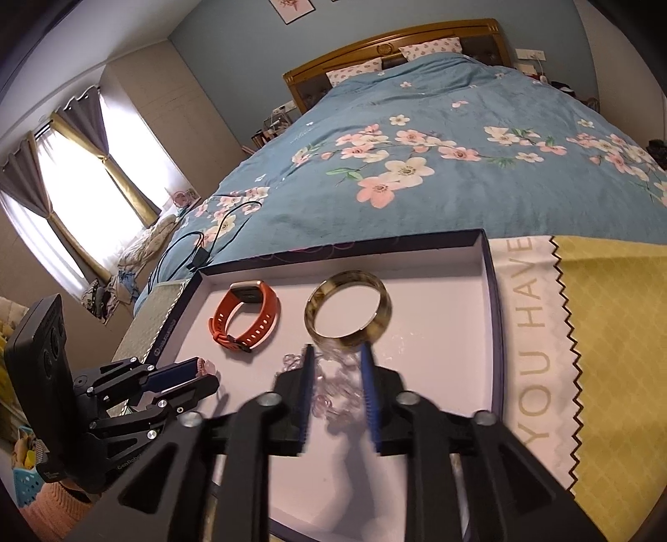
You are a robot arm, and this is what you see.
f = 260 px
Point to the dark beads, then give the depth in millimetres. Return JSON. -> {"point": null, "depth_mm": null}
depth of the crystal beads
Give it in millimetres. Return JSON. -> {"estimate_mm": 147}
